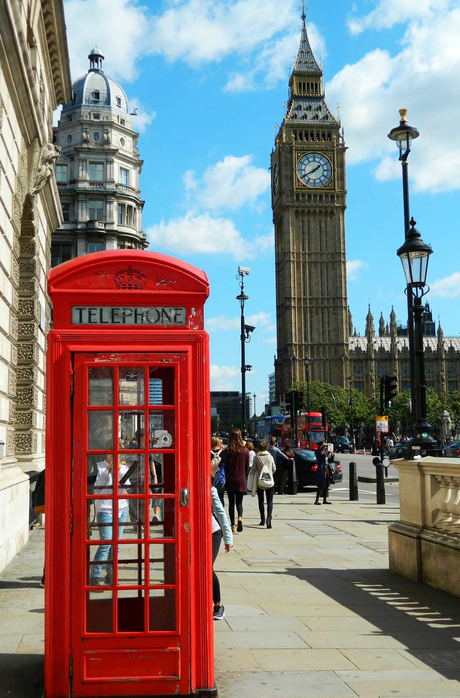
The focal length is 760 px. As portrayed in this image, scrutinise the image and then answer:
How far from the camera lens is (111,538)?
4613 mm

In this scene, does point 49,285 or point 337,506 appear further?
point 337,506

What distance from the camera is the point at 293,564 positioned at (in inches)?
391

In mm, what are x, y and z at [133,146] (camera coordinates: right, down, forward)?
(-7282, -15247, 57094)

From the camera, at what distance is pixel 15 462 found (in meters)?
12.0

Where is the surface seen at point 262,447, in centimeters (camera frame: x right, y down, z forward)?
(60, 182, 1395)

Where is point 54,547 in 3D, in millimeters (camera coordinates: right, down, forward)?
(-1057, 1200, 4566)

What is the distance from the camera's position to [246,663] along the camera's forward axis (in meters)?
5.38

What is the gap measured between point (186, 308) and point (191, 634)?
203cm

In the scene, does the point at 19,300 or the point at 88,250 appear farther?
the point at 88,250

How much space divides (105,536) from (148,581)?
38 centimetres

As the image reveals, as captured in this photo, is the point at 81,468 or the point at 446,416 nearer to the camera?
the point at 81,468

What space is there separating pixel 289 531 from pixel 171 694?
927 centimetres

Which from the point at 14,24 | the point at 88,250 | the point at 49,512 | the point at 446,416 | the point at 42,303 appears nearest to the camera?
the point at 49,512

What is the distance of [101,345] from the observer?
15.4 feet

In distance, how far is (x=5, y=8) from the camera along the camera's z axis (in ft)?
29.1

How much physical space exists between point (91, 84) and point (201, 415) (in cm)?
5671

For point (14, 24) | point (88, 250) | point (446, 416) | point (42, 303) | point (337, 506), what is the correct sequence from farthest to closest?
point (446, 416), point (88, 250), point (337, 506), point (42, 303), point (14, 24)

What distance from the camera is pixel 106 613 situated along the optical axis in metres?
4.56

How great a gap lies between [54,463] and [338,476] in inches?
967

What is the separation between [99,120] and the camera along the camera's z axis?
54.6 m

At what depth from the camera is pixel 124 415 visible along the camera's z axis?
4.66m

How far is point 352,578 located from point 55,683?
16.6ft
